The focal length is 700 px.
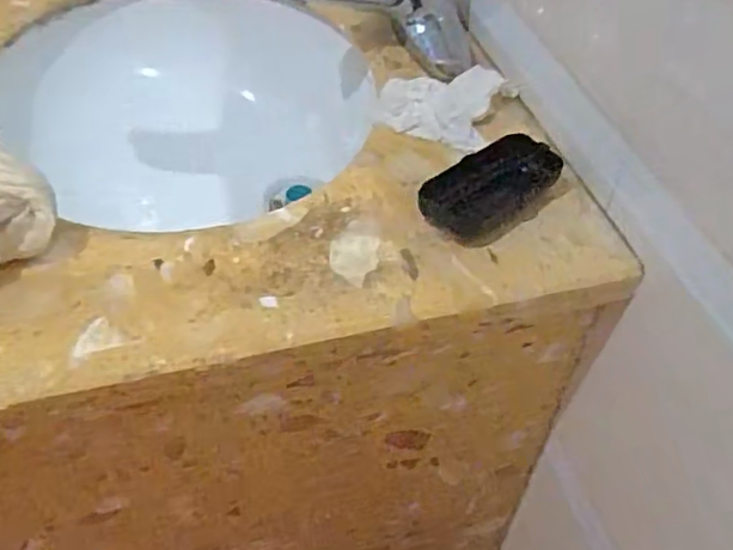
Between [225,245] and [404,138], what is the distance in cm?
17.1

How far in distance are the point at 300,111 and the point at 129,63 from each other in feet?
0.620

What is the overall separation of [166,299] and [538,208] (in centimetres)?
25.8

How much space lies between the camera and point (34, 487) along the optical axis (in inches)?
19.06

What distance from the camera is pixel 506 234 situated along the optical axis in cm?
47.6

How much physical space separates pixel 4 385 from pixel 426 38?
0.425m

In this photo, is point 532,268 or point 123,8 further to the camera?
point 123,8

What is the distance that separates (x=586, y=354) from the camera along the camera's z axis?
0.559 metres

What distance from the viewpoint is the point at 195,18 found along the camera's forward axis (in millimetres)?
774

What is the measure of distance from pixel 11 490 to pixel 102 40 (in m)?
0.489

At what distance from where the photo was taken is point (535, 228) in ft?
1.573

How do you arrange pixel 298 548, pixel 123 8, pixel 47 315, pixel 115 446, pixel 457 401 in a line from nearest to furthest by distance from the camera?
pixel 47 315 → pixel 115 446 → pixel 457 401 → pixel 298 548 → pixel 123 8

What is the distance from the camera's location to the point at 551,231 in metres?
0.477

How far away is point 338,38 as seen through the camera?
2.481 feet

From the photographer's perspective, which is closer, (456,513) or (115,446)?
(115,446)

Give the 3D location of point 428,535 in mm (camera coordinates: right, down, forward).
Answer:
(69, 289, 773)

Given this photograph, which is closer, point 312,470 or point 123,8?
point 312,470

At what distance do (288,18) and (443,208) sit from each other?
15.56 inches

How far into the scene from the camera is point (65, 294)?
0.435 meters

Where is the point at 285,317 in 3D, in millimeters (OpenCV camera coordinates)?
(-49, 26, 426)

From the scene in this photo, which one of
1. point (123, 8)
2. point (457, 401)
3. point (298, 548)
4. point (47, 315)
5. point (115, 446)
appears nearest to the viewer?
point (47, 315)

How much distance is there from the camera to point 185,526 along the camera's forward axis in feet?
1.948

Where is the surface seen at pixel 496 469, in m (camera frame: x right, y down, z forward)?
(0.129, 0.193, 0.687)
